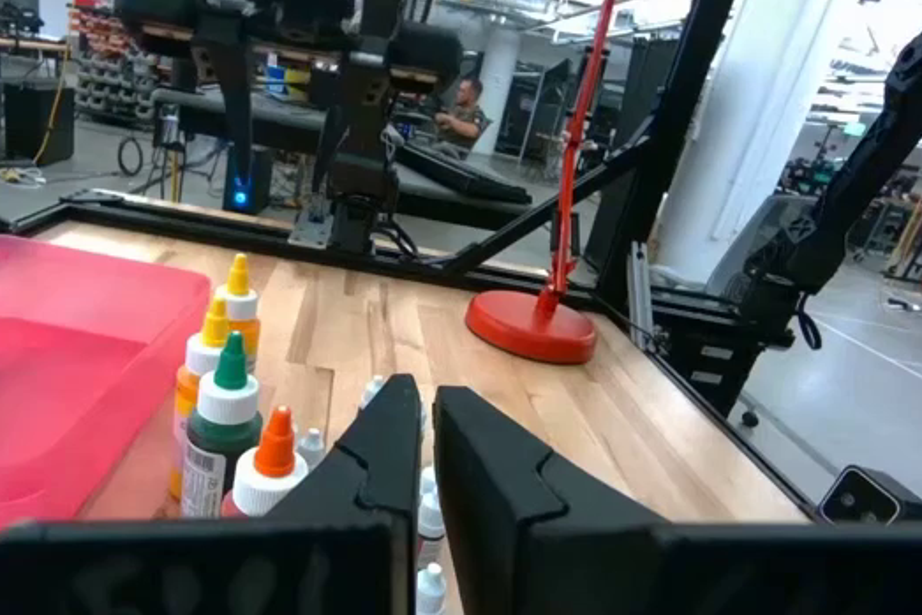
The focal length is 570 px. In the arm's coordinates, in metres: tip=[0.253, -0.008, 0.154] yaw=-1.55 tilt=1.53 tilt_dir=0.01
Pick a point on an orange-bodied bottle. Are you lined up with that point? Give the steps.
Orange-bodied bottle: at (237, 291)
Spot straight below the gripper: below the picture
Error right in the picture ≈ -0.074 m
Error up in the picture ≈ 0.178 m
Picture right, in the arm's axes = (cos(yaw), sin(yaw)) = (cos(-1.55), sin(-1.55)) = (0.021, -1.000)
Picture up, in the arm's axes = (-sin(yaw), cos(yaw)) = (1.000, 0.021)
Move = error right × picture right + error up × picture up = -0.074 × (0.021, -1.000) + 0.178 × (1.000, 0.021) = (0.176, 0.078) m
Goal = tip + move = (0.253, -0.008) + (0.176, 0.078) = (0.429, 0.070) m
Distance to move = √(0.176² + 0.078²) = 0.193 m
Lined up (within 0.02 m)? 0.193 ≥ 0.02, so no
